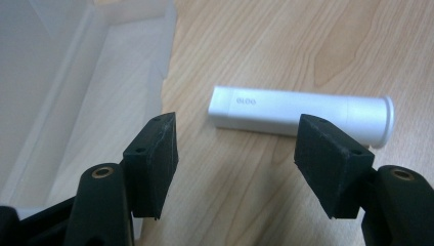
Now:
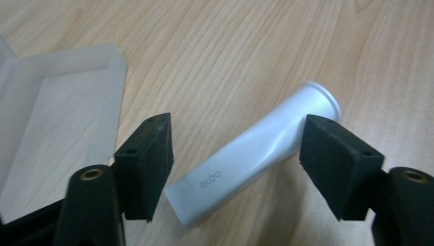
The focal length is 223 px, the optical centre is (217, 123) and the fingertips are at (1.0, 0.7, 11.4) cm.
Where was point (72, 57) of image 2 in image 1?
[135, 6]
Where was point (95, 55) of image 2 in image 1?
[154, 5]
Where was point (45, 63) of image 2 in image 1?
[114, 11]
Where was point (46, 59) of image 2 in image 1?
[116, 8]
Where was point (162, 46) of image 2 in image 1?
[206, 1]
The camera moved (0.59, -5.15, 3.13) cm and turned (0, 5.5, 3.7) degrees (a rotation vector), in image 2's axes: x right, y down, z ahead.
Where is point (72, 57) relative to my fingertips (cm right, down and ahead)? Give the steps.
In image 1: (135, 6)
Lens distortion: small
Corrected for the turn = (135, 6) rotated by (0, -5.5, -3.7) degrees = (102, 7)
Shift in y = 7 - 57 = -50 px
Pixels from centre = 7 - 123 = -116 px
Depth = (focal length · move down - pixels from centre · move ahead) / shift = (223 · (-5.15) - (-116) · 3.13) / (-50) = (-1148.45 - (-363.08)) / (-50) = -785.37 / (-50) = 15.7 cm
Right of the camera = (x - centre x) · depth / focal length = (72 - 217) · 15.7 / 223 = -10.2 cm
Down from the camera = (y - centre y) · depth / focal length = (57 - 123) · 15.7 / 223 = -4.6 cm
Offset = (right, down, depth) - fingertips = (-10.2, -4.6, 15.7) - (1.0, 0.7, 11.4) = (-11.2, -5.3, 4.3) cm
Between the fingers? no
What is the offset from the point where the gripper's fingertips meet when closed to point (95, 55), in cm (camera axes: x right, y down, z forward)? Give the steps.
In image 1: (154, 5)
Lens distortion: small
Corrected for the turn = (154, 5) rotated by (0, -5.5, -3.7) degrees = (122, 6)
Shift in y = 6 - 55 = -49 px
Pixels from centre = 6 - 123 = -117 px
Depth = (focal length · move down - pixels from centre · move ahead) / shift = (223 · (-5.15) - (-117) · 3.13) / (-49) = (-1148.45 - (-366.21)) / (-49) = -782.24 / (-49) = 16.0 cm
Right of the camera = (x - centre x) · depth / focal length = (95 - 217) · 16.0 / 223 = -8.8 cm
Down from the camera = (y - centre y) · depth / focal length = (55 - 123) · 16.0 / 223 = -4.9 cm
Offset = (right, down, depth) - fingertips = (-8.8, -4.9, 16.0) - (1.0, 0.7, 11.4) = (-9.8, -5.6, 4.6) cm
Between the fingers? no
